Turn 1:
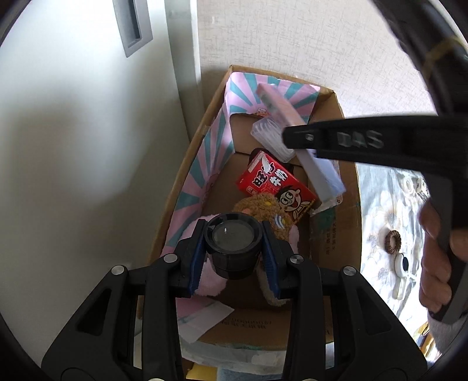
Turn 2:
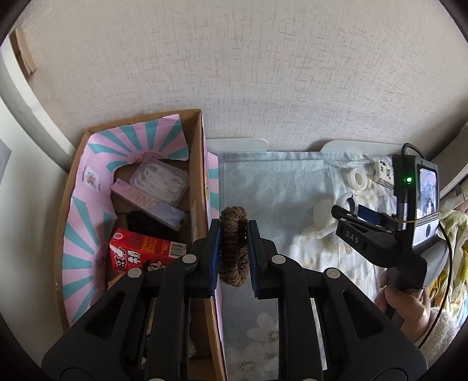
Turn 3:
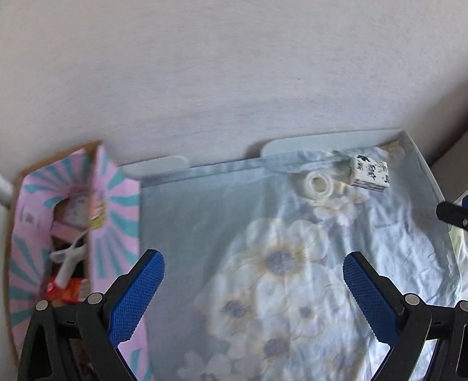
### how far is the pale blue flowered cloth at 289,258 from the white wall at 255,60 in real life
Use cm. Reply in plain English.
It comes to 23.2 centimeters.

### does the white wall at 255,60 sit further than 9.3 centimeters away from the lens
yes

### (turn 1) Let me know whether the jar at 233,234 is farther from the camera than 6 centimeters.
yes

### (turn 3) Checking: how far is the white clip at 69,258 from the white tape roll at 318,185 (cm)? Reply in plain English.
~37.0 centimeters

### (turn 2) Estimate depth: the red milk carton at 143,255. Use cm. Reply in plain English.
The red milk carton at 143,255 sits about 16.7 centimeters away.

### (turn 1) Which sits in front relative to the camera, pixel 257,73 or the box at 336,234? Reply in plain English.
The nearer one is the box at 336,234.

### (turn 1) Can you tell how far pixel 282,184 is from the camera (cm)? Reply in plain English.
It's roughly 19.4 centimeters from the lens.

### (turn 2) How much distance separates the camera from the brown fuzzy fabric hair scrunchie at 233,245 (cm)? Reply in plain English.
Approximately 11.9 centimeters.

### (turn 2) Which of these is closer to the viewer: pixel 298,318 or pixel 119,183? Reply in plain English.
Should be pixel 298,318.

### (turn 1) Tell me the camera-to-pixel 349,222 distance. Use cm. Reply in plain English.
That's 14.6 centimeters.

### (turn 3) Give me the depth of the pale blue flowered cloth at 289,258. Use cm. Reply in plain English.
Depth: 25.7 centimeters.

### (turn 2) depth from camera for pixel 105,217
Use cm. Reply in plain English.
Pixel 105,217 sits about 20.0 centimeters away.

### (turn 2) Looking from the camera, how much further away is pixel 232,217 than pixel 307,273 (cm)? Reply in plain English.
Around 5.5 centimeters deeper.

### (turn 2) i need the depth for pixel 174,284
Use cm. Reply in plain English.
6.3 centimeters from the camera.

